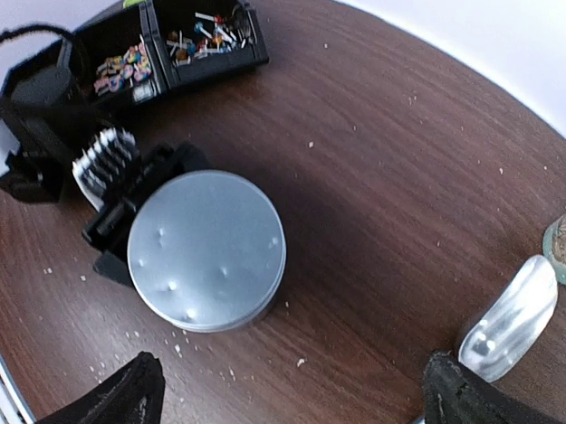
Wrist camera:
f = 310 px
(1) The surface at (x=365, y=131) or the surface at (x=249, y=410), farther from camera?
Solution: surface at (x=365, y=131)
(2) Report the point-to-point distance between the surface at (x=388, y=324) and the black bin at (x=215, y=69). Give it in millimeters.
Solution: 312
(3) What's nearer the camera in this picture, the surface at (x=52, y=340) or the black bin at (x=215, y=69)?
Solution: surface at (x=52, y=340)
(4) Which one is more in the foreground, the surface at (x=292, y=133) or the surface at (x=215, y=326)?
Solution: surface at (x=215, y=326)
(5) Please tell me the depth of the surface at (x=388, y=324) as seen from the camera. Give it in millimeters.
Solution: 233
